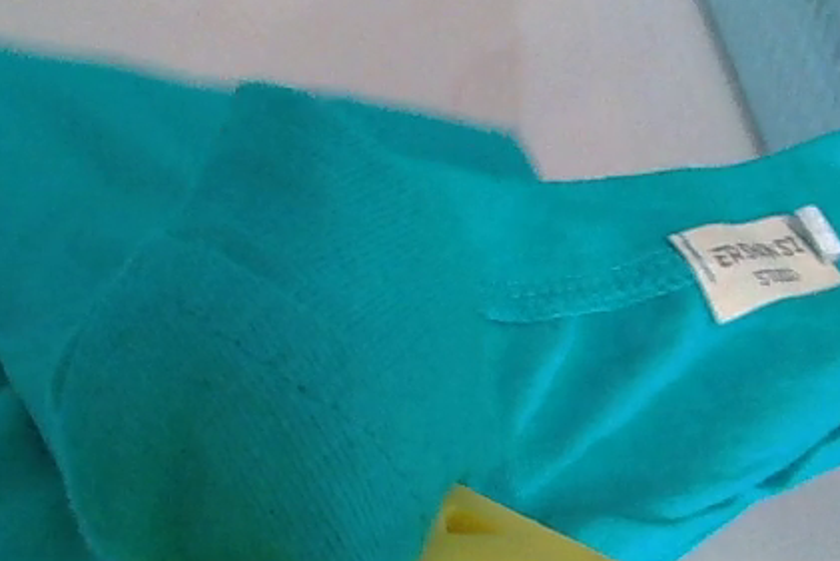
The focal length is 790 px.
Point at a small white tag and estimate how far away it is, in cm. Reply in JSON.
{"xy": [759, 262], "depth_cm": 14.7}
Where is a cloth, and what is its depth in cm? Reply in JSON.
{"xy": [342, 362], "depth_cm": 6.1}
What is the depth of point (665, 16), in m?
0.523
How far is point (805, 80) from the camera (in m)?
0.519
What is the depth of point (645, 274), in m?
0.135
